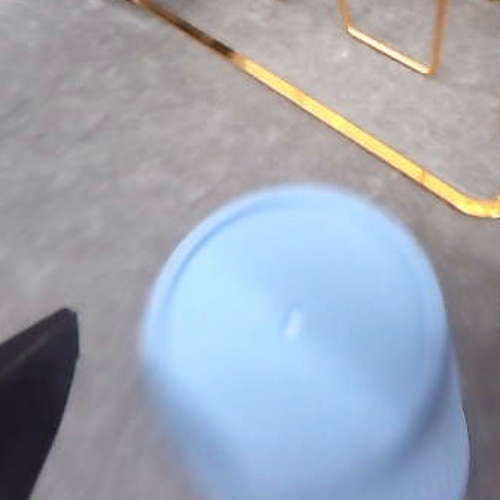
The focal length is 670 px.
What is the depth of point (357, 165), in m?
0.265
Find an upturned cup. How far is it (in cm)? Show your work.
Location: (301, 356)
Edge pixels: (139, 354), (453, 354)
Size in pixels = 453 - 139 = 314 px
True size ~ 5.8 cm
Depth = focal length * true size / size in pixels = 670 * 5.8 / 314 = 12.4 cm
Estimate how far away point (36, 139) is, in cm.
29.2
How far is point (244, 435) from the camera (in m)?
0.116
